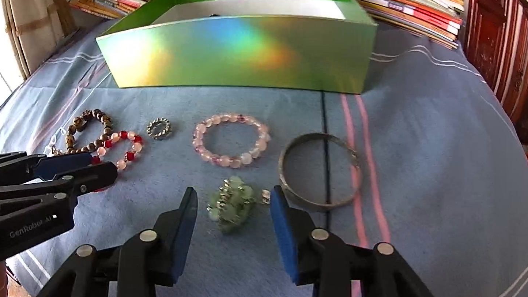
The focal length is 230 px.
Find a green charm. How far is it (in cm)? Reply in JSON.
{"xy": [231, 205], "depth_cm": 12.5}
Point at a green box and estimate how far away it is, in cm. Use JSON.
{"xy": [302, 34], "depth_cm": 15.9}
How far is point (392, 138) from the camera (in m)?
0.152
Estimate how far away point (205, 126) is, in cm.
18.3
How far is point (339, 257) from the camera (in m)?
0.061
